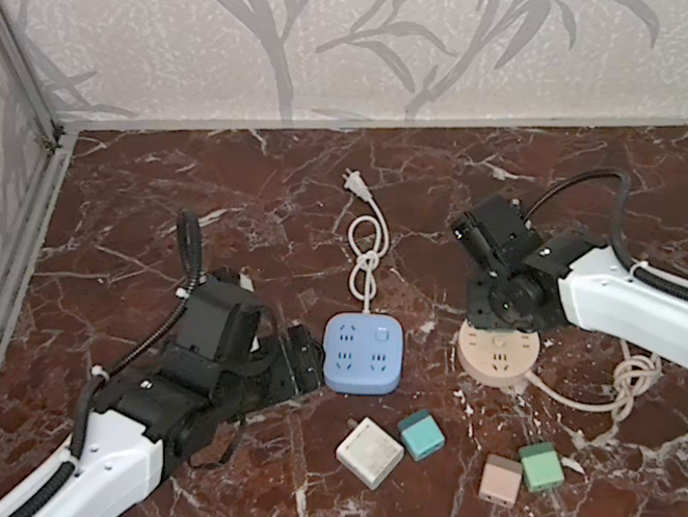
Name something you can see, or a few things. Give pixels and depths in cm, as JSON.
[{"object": "white plug of blue strip", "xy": [353, 181], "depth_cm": 114.4}, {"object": "white cube adapter", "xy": [370, 454], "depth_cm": 86.7}, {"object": "white cable of blue strip", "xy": [367, 237], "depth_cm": 110.2}, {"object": "teal cube adapter", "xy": [424, 436], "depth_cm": 89.3}]
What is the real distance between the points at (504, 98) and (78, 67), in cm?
67.6
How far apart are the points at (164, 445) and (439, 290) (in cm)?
53.3
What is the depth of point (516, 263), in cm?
70.2
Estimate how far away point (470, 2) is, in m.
1.114
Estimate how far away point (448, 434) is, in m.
0.908
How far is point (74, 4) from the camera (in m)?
1.103
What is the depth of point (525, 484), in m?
0.866
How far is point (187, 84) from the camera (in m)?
1.222
